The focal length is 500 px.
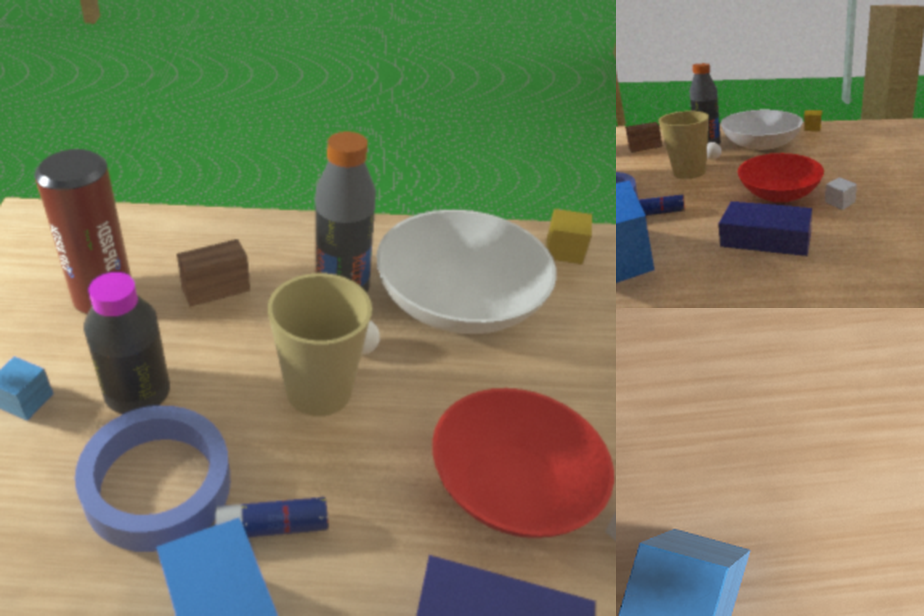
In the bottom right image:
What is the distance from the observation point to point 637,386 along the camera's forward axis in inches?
8.03

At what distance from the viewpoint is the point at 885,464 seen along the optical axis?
0.186 m

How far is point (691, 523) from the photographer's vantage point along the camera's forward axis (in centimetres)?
20.1

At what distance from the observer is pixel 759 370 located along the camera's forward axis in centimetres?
19.5

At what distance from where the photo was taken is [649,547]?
0.173 meters

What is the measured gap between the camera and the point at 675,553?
172mm

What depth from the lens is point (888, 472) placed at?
0.186 m

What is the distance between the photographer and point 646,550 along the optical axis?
173mm

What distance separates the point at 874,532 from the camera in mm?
187
